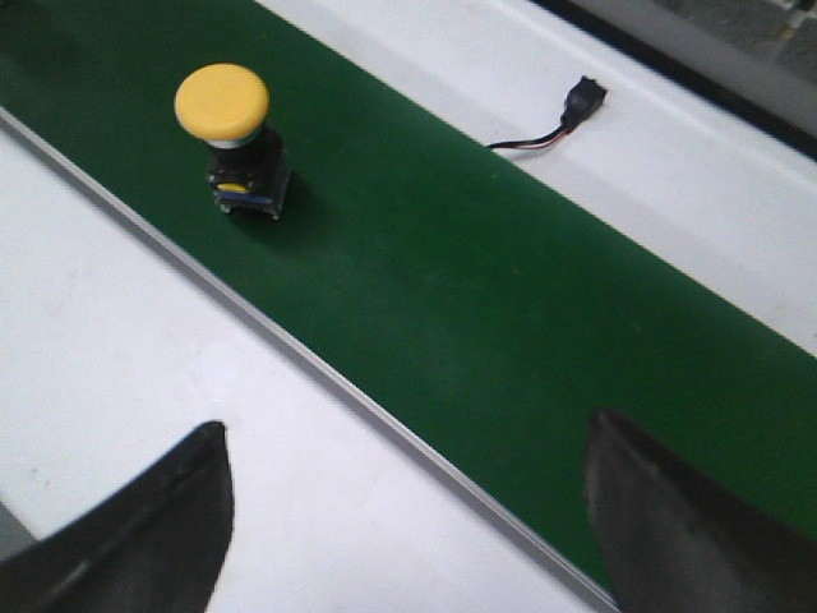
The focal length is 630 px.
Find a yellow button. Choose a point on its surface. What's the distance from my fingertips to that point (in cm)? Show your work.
Where the fingertips would meet: at (420, 464), depth ≈ 11.7 cm
Yellow button: at (222, 101), depth ≈ 23.5 cm
Forward = object depth − fingertip depth = 23.5 − 11.7 = 11.8 cm
Right of the fingertips ≈ -7.1 cm
Down from the fingertips ≈ -10.3 cm
Distance = √(forward² + right² + down²) = √(11.8² + (-7.1)² + (-10.3)²) = 17.2 cm
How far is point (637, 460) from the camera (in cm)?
9.6
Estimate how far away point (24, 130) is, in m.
0.344
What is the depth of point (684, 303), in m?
0.304
